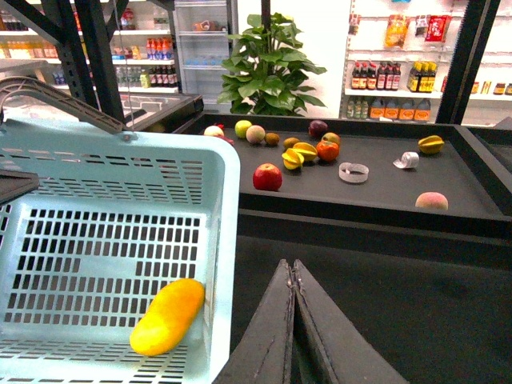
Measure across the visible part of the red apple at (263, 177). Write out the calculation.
Actual size ≈ 8.8 cm
Opposite edges: (253, 177), (281, 177)
Size in the image = 281 - 253 = 28 px
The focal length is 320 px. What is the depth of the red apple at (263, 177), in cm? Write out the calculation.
Distance from the camera = focal length · actual size / size in the image = 320 · 8.8 / 28 = 100.6 cm
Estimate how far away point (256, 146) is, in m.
1.368
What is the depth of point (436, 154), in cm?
123.6
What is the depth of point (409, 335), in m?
0.562
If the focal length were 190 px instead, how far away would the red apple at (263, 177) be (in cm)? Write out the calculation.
Distance from the camera = focal length · actual size / size in the image = 190 · 8.8 / 28 = 59.7 cm
